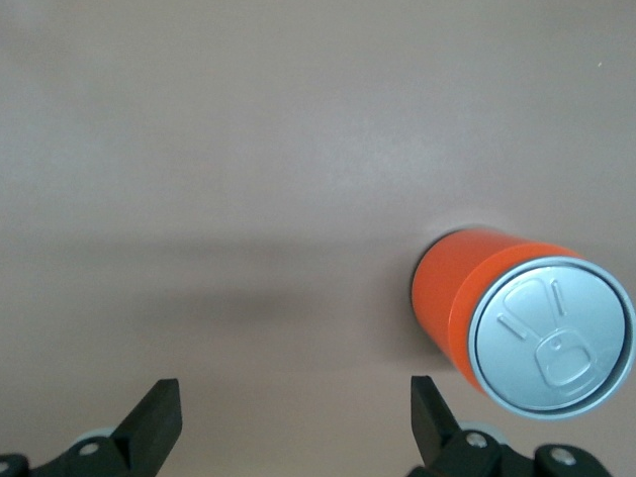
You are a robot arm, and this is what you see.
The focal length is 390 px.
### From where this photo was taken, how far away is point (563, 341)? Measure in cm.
37.4

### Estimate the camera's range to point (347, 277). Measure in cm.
57.8

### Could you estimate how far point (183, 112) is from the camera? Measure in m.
0.550

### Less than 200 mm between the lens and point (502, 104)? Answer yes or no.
no

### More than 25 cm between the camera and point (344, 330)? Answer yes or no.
yes

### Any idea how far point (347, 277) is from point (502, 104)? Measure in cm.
33.0

